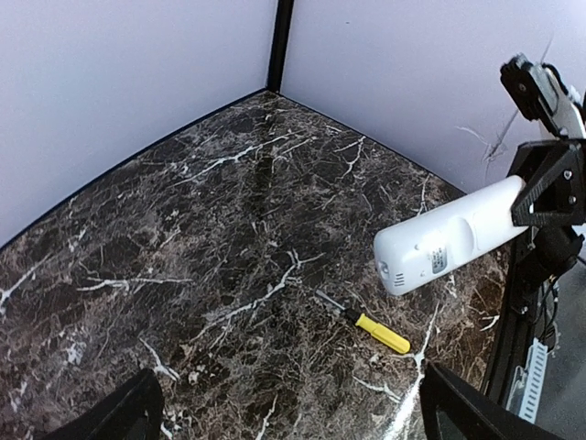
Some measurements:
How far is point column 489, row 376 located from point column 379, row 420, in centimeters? 19.2 cm
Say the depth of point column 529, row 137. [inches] About 20.4 in.
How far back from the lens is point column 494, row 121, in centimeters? It's about 55.4 cm away.
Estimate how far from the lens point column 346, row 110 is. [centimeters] Depth: 77.7 cm.
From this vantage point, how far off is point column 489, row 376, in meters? Depth: 0.355 m.
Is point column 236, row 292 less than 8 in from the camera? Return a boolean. False
